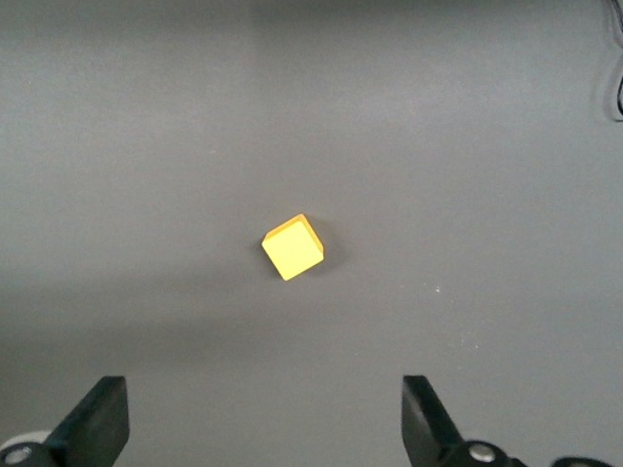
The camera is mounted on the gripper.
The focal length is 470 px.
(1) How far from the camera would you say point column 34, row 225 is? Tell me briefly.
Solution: The camera is 556 millimeters from point column 34, row 225.
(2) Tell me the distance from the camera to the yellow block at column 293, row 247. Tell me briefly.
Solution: The depth is 513 millimeters.
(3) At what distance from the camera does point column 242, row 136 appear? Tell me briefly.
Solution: 533 millimeters or so.
